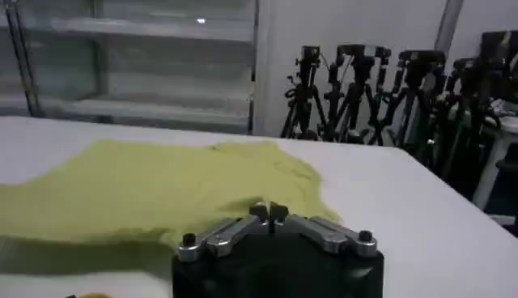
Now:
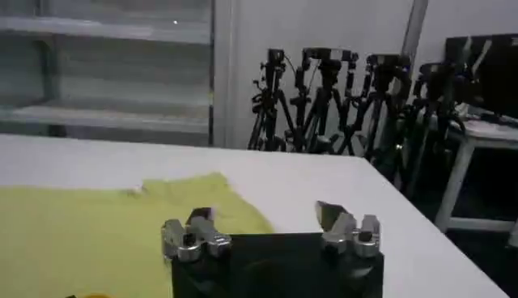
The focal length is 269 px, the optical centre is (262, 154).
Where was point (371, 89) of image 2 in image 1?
[403, 85]
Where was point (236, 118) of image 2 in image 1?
[268, 113]
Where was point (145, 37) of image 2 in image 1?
[191, 36]
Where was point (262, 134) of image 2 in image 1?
[295, 128]
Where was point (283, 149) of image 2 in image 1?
[317, 140]
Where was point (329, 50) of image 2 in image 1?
[363, 47]
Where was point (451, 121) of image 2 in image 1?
[486, 117]
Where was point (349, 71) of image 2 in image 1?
[381, 67]
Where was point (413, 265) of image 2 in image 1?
[456, 233]
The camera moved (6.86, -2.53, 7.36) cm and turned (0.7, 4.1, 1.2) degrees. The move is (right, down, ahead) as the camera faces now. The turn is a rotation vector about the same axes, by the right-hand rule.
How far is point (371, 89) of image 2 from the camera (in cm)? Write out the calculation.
Same point in image 1: (403, 85)
Lens distortion: small
Without the rotation = (403, 85) rotated by (-0.7, -4.1, -1.2) degrees = (378, 88)
Parallax in x = 378 - 371 = 7 px, too small to triangulate
Depth by eye ≈ 144.0 cm
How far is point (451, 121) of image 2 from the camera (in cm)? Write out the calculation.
Same point in image 1: (486, 117)
Lens distortion: small
Without the rotation = (486, 117) rotated by (-0.7, -4.1, -1.2) degrees = (454, 118)
Parallax in x = 454 - 451 = 3 px, too small to triangulate
Depth by eye ≈ 118.4 cm
